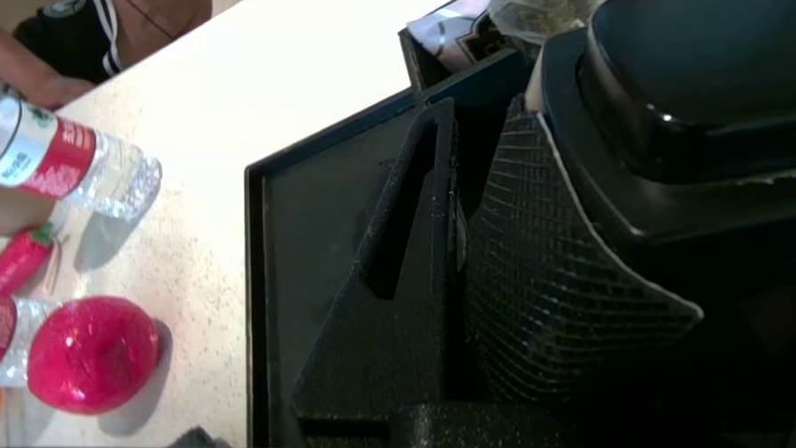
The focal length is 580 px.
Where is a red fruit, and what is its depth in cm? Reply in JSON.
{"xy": [93, 361], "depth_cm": 37.8}
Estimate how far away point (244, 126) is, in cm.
48.6
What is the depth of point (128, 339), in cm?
39.8
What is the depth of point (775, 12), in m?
0.068
